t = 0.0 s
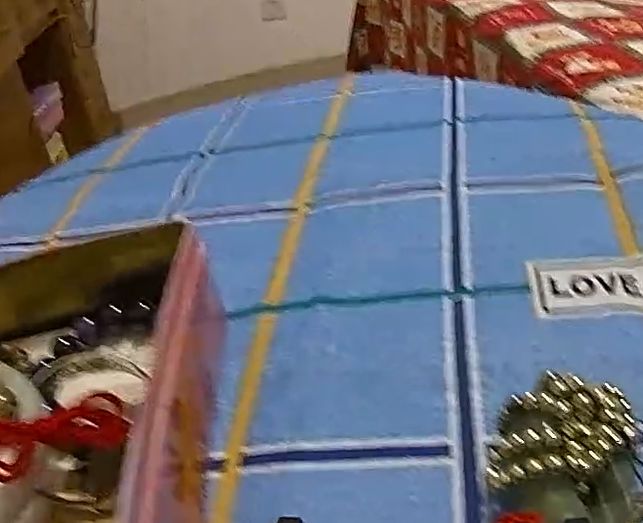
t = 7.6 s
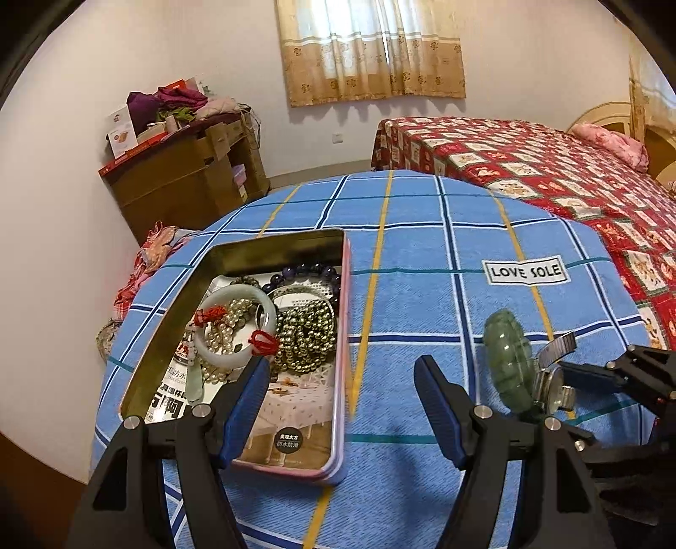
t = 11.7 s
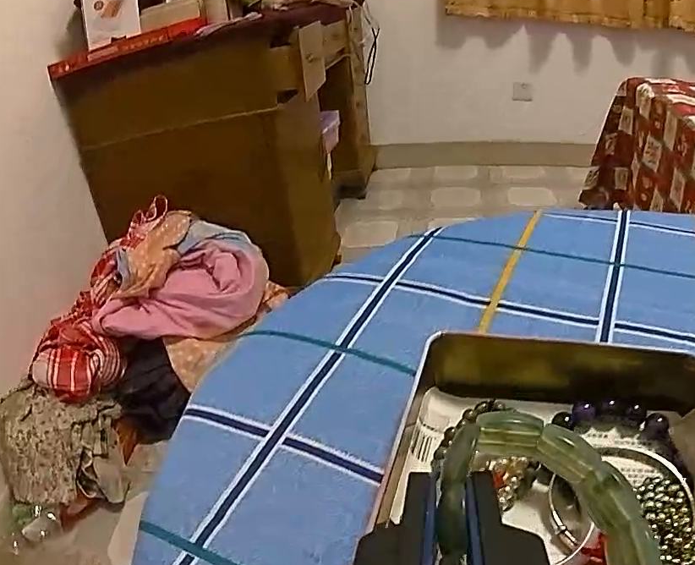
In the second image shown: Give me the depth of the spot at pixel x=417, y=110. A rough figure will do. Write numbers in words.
one hundred seventy-seven centimetres
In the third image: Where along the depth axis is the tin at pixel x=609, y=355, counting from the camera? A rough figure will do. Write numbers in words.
twenty-four centimetres
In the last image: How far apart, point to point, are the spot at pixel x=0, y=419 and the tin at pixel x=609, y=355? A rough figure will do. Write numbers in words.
one hundred eleven centimetres
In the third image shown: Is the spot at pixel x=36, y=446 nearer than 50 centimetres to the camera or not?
no
